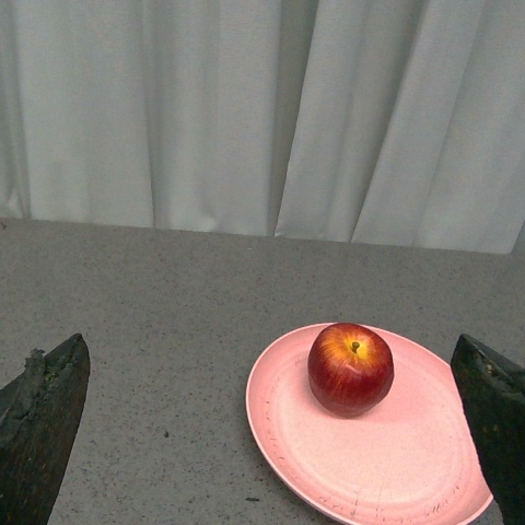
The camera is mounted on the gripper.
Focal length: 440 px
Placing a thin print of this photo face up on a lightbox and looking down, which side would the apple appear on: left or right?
right
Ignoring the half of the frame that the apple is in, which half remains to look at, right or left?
left
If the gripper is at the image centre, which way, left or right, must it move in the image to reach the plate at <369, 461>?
right
